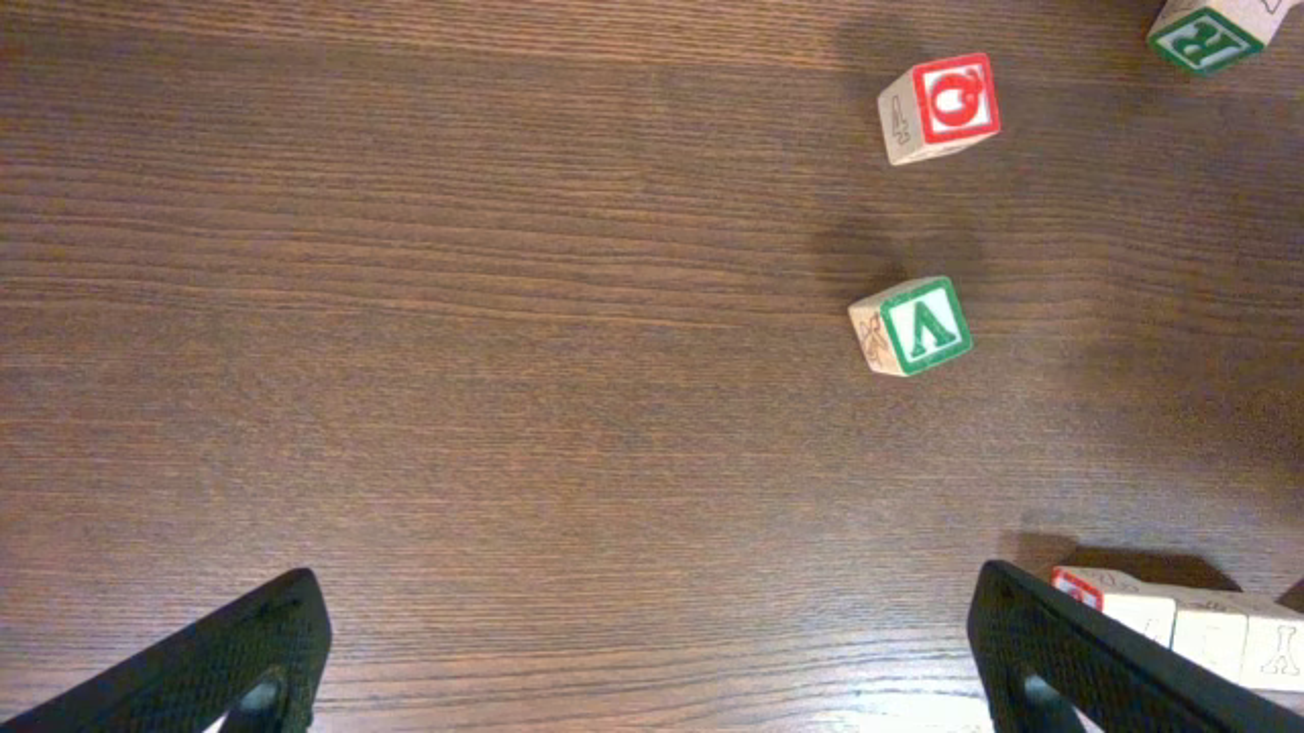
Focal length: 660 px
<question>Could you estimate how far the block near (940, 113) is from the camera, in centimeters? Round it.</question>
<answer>About 24 centimeters.</answer>
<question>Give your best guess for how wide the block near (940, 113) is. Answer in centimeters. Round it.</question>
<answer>Something like 4 centimeters.</answer>
